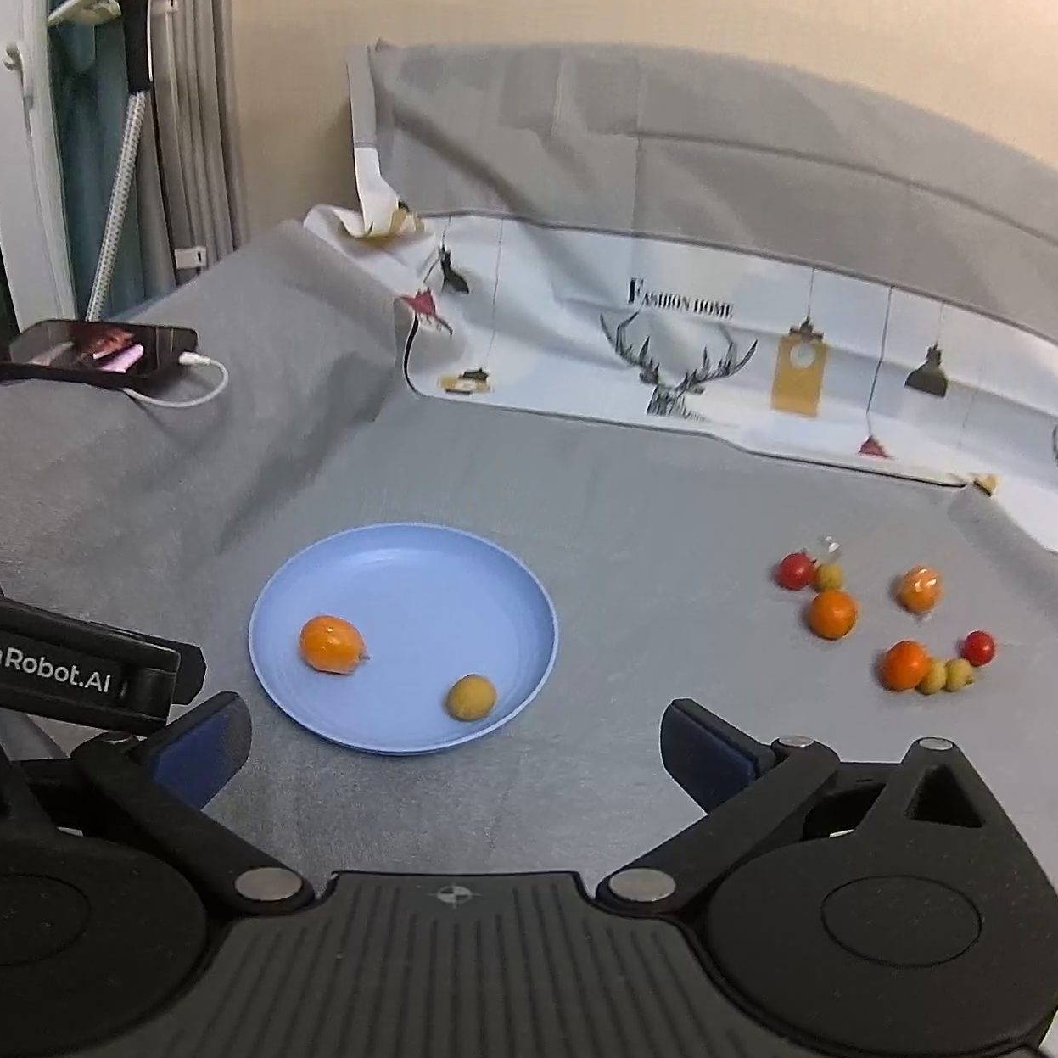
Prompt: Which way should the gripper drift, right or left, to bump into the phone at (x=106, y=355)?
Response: left

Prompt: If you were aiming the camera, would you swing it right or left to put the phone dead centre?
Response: left

